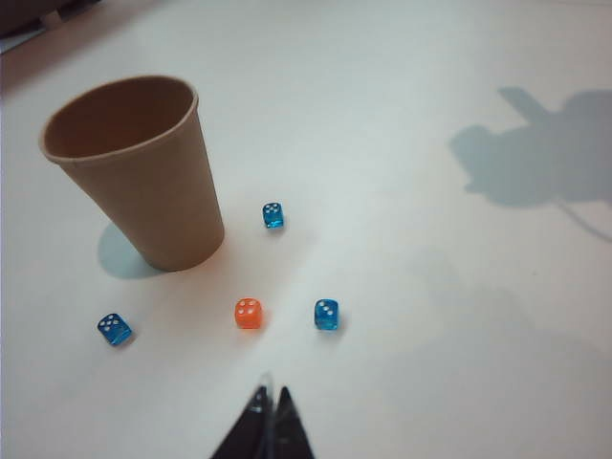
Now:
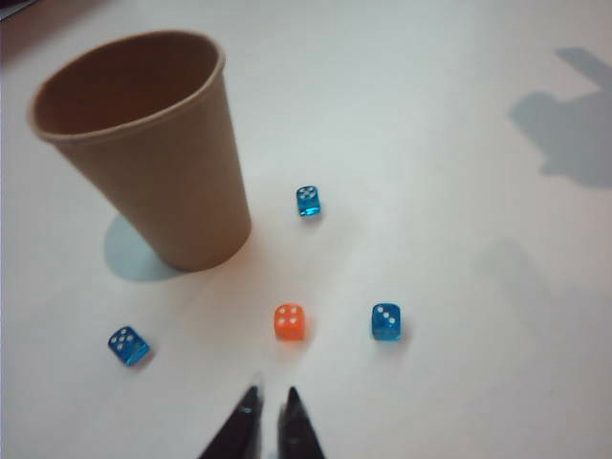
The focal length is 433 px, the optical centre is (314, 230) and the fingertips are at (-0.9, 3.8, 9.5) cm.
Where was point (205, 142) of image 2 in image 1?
[181, 165]
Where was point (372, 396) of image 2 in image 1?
[310, 372]
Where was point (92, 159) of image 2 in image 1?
[90, 177]
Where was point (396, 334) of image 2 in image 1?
[333, 323]
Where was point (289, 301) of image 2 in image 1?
[249, 296]
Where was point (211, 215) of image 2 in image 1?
[187, 224]
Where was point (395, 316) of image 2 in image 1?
[333, 310]
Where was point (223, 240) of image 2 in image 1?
[198, 246]
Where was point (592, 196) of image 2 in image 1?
[509, 214]
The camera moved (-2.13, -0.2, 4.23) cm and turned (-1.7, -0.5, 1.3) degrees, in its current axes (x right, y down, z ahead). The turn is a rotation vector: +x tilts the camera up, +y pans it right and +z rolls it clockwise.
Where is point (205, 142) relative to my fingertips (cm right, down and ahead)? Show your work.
Same point in image 1: (181, 165)
Lens distortion: small
Corrected for the turn = (181, 165) rotated by (1.7, 0.5, -1.3) degrees = (183, 155)
Parallax in x = 183 - 205 = -22 px
Pixels from centre = 183 - 314 = -131 px
Depth = (focal length × move right - pixels from centre × move ahead) / parallax = (433 × (-2.13) - (-131) × 4.23) / (-22) = (-922.29 - (-554.13)) / (-22) = -368.16 / (-22) = 16.7 cm
Right of the camera = (x - centre x) × depth / focal length = (205 - 314) × 16.7 / 433 = -4.2 cm
Down from the camera = (y - centre y) × depth / focal length = (142 - 230) × 16.7 / 433 = -3.4 cm
Offset = (right, down, depth) - fingertips = (-4.2, -3.4, 16.7) - (-0.9, 3.8, 9.5) = (-3.3, -7.2, 7.2) cm
Between the fingers? no
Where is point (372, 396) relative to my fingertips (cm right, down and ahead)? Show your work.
Same point in image 1: (310, 372)
Lens distortion: small
Corrected for the turn = (310, 372) rotated by (1.7, 0.5, -1.3) degrees = (317, 358)
Parallax in x = 317 - 372 = -55 px
Pixels from centre = 317 - 314 = 3 px
Depth = (focal length × move right - pixels from centre × move ahead) / parallax = (433 × (-2.13) - 3 × 4.23) / (-55) = (-922.29 - 12.69) / (-55) = -934.98 / (-55) = 17.0 cm
Right of the camera = (x - centre x) × depth / focal length = (372 - 314) × 17.0 / 433 = 2.3 cm
Down from the camera = (y - centre y) × depth / focal length = (396 - 230) × 17.0 / 433 = 6.5 cm
Offset = (right, down, depth) - fingertips = (2.3, 6.5, 17.0) - (-0.9, 3.8, 9.5) = (3.2, 2.7, 7.5) cm
Between the fingers? no
